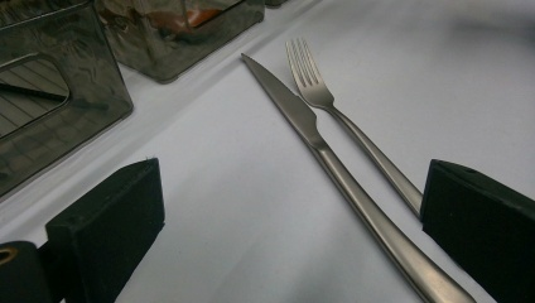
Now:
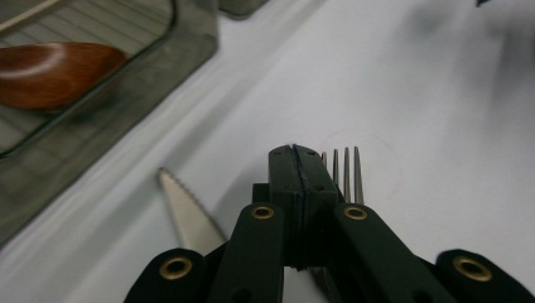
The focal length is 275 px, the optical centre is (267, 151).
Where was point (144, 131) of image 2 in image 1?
[230, 47]
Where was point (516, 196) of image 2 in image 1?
[420, 72]
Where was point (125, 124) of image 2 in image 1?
[223, 40]
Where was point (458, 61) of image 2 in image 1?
[399, 25]
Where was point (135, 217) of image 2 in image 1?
[230, 72]
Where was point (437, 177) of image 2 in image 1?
[378, 65]
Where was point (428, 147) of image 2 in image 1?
[375, 55]
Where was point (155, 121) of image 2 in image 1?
[235, 44]
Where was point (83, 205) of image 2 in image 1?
[207, 67]
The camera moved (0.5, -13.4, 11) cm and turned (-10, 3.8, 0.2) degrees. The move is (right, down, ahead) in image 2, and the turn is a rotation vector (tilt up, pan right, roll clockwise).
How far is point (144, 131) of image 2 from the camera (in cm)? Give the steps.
Same point in image 1: (230, 47)
Lens distortion: small
Corrected for the turn = (230, 47) rotated by (10, -3.8, -0.2) degrees = (207, -14)
Disparity in y = -14 - 131 = -145 px
Pixels from centre = -14 - 151 = -165 px
Depth = (focal length * move down - pixels from centre * move ahead) / disparity = (275 * (-13.4) - (-165) * 11) / (-145) = (-3685 - (-1815)) / (-145) = -1870 / (-145) = 12.9 cm
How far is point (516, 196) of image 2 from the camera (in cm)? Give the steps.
Same point in image 1: (420, 72)
Lens distortion: small
Corrected for the turn = (420, 72) rotated by (10, -3.8, -0.2) degrees = (406, 20)
Disparity in y = 20 - 196 = -176 px
Pixels from centre = 20 - 151 = -131 px
Depth = (focal length * move down - pixels from centre * move ahead) / disparity = (275 * (-13.4) - (-131) * 11) / (-176) = (-3685 - (-1441)) / (-176) = -2244 / (-176) = 12.8 cm
